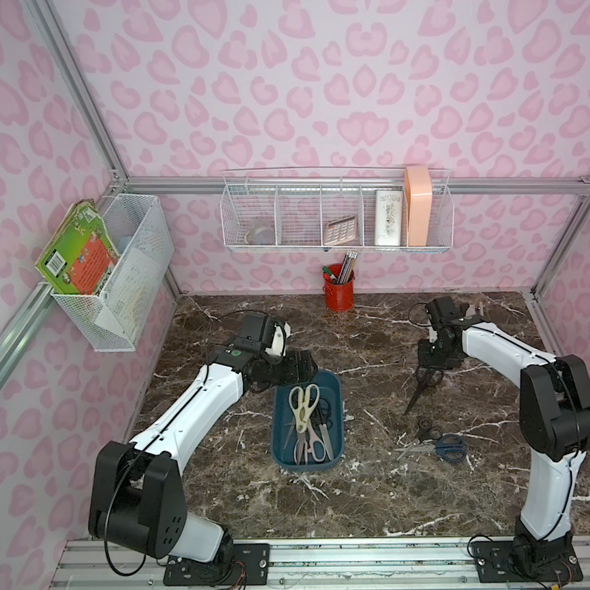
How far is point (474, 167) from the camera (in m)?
0.963
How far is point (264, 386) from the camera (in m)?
0.791
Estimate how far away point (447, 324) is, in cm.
76.3
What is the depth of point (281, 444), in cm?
90.7
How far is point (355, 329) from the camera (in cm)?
114.2
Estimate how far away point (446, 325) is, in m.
0.768
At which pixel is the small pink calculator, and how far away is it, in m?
(340, 231), 0.961 m
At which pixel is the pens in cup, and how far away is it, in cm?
(348, 265), 113.9 cm
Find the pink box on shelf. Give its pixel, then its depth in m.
(419, 189), 0.826 m
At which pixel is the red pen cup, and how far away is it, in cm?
(338, 298), 117.4 cm
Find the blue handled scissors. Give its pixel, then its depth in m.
(429, 439), 0.916 m
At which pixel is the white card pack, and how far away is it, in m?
(388, 204), 0.934 m
